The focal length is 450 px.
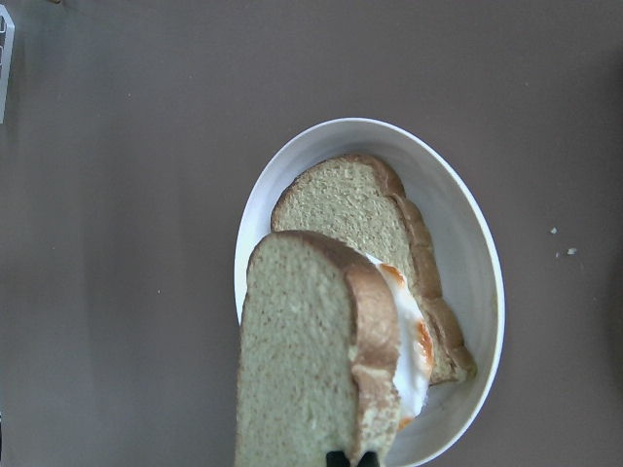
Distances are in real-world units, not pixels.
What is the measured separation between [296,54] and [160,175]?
22.6cm

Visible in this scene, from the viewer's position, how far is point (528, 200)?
21.3cm

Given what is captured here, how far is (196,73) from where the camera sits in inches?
16.57

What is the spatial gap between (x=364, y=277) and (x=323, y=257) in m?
0.01

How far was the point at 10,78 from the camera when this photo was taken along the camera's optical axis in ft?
3.15

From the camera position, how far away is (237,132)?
0.38 meters

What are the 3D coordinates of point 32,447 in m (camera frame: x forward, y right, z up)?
(0.897, -0.561, -0.431)

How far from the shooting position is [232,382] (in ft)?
1.29

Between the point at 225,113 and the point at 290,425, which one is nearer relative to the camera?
the point at 290,425

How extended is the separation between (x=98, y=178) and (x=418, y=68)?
494 millimetres

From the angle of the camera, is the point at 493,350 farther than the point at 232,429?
No

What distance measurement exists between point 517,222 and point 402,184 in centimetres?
6.6

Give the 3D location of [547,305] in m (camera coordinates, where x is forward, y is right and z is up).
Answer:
(0.209, 0.109, -0.034)

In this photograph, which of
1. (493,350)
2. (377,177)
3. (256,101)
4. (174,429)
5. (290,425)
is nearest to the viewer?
(290,425)

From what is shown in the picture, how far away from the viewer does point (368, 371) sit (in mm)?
126

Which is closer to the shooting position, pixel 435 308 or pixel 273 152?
pixel 435 308

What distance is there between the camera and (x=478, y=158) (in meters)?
0.23

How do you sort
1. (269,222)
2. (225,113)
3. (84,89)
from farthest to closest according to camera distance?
(84,89)
(225,113)
(269,222)

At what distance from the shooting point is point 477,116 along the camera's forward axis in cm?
23.0

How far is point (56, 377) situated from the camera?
30.26 inches

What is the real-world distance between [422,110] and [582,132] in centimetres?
8.3

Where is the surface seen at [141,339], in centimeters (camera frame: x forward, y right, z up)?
(52.2, -19.8, -12.4)

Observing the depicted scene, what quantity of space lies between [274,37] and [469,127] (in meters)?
0.18
